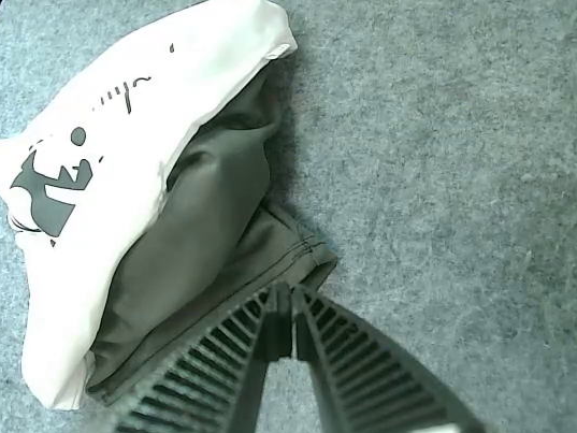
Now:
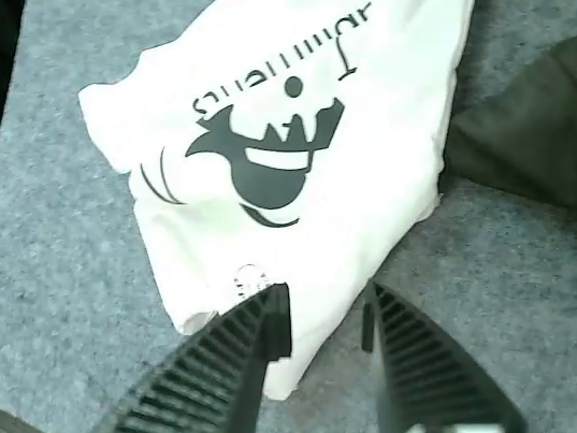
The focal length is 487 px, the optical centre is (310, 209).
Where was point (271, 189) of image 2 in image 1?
hidden
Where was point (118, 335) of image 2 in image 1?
out of view
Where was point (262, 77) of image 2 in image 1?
hidden
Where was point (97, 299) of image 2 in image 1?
out of view
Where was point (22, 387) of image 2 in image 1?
out of view
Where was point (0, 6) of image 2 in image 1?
out of view
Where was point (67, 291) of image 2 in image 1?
out of view
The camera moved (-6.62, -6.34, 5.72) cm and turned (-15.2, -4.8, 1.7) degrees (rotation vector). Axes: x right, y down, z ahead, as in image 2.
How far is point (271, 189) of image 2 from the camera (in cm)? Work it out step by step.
Same point in image 1: hidden, so can't triangulate
Depth by eye ≈ 23.0 cm
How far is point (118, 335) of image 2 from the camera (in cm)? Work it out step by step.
Same point in image 1: out of view, so can't triangulate
Depth by eye ≈ 29.5 cm
